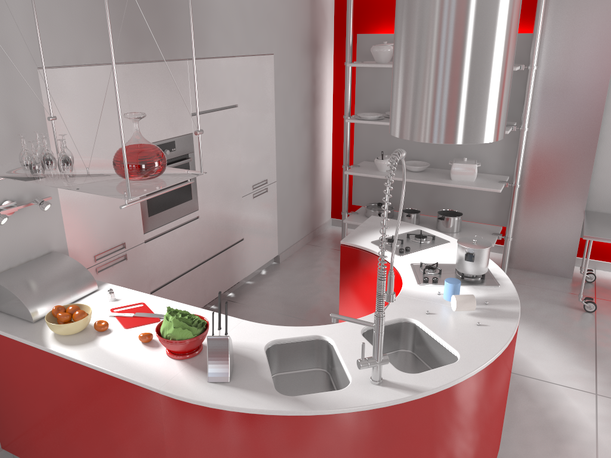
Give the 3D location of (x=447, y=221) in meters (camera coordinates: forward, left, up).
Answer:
(5.01, -1.34, 0.07)

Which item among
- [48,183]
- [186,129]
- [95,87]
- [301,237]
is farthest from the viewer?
[301,237]

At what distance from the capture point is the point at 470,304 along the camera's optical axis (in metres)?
2.58

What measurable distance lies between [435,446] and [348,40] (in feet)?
12.9

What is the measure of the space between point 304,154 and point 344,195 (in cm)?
60

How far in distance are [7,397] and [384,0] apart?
479cm

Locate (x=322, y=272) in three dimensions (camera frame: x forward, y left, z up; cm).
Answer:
(519, -17, -43)

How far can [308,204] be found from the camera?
583cm

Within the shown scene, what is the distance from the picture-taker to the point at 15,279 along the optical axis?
2643 millimetres

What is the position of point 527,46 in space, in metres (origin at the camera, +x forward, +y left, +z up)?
(4.67, -1.96, 1.61)

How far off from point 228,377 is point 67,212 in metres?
1.53

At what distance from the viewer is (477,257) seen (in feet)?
9.60

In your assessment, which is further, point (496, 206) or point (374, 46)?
point (496, 206)

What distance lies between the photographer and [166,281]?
387cm

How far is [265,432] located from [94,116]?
208cm

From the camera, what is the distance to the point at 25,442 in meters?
2.72

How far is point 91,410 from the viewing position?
2345 millimetres

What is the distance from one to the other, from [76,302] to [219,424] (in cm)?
120

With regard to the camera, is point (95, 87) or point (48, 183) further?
point (95, 87)

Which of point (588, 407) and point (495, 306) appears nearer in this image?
point (495, 306)

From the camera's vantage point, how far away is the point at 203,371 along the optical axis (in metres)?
2.19

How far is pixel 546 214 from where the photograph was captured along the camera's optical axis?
4.97 meters

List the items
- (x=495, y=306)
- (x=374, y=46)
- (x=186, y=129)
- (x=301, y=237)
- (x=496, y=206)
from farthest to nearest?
1. (x=301, y=237)
2. (x=496, y=206)
3. (x=374, y=46)
4. (x=186, y=129)
5. (x=495, y=306)
